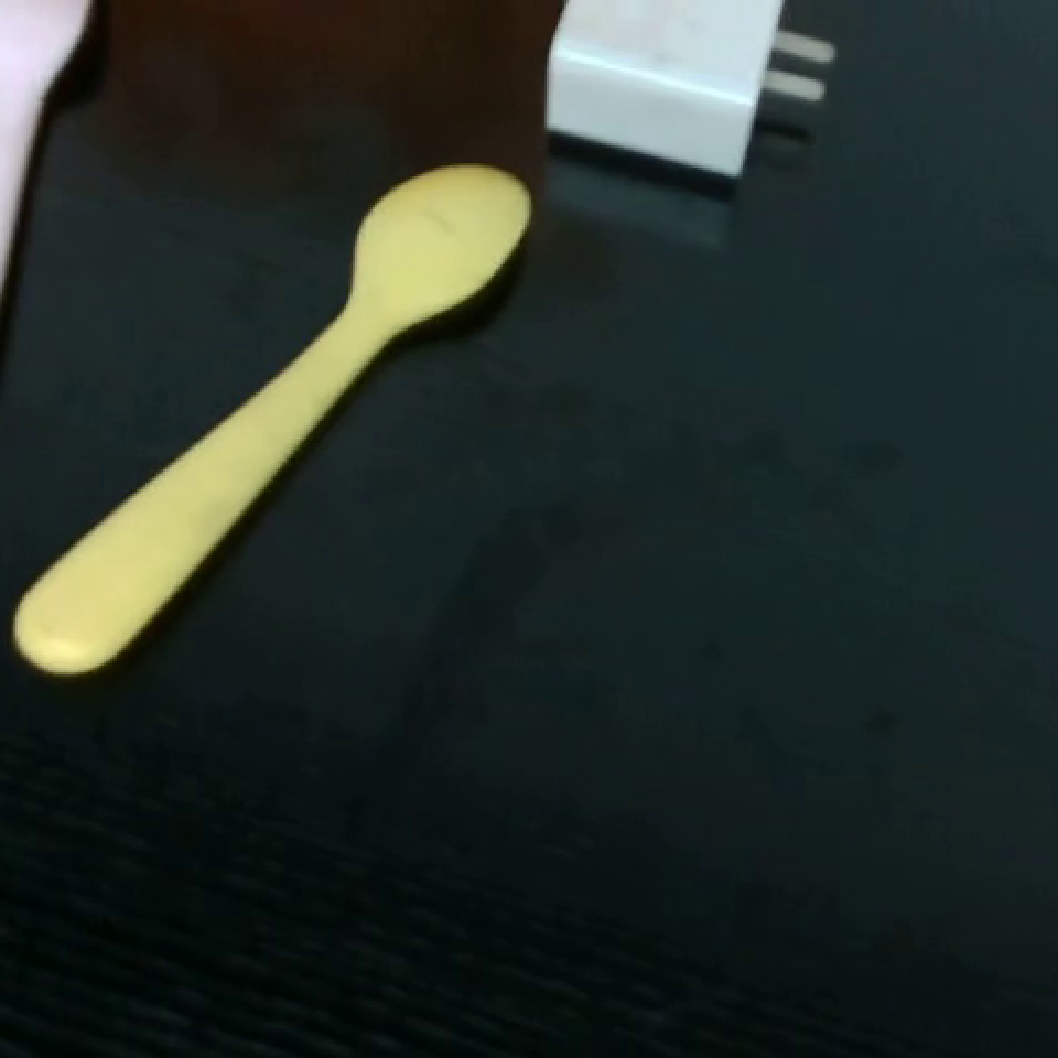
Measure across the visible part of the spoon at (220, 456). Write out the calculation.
Actual size: about 15.8 cm
Edges: (24, 654), (502, 173)
Size in pixels = sqrt((502 - 24)^2 + (654 - 173)^2) = 678 px
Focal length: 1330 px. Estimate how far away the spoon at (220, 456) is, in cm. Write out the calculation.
Distance = focal length * actual size / size in pixels = 1330 * 15.8 / 678 = 31.0 cm
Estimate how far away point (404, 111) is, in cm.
34.7
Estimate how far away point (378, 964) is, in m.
0.246
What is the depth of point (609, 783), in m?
0.268
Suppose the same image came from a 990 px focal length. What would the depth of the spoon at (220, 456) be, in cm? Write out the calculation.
Distance = focal length * actual size / size in pixels = 990 * 15.8 / 678 = 23.1 cm
